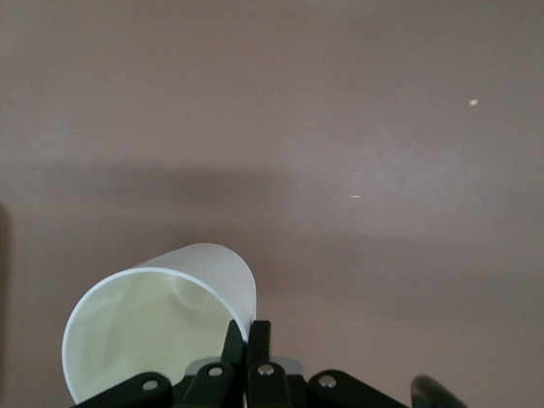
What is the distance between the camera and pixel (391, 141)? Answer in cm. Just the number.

31.7

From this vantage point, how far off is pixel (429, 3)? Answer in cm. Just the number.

31.0

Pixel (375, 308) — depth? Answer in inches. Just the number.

12.7

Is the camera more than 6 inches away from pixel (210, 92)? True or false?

True.

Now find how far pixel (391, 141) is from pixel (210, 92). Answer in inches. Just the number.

6.4

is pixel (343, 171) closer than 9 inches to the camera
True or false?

False.

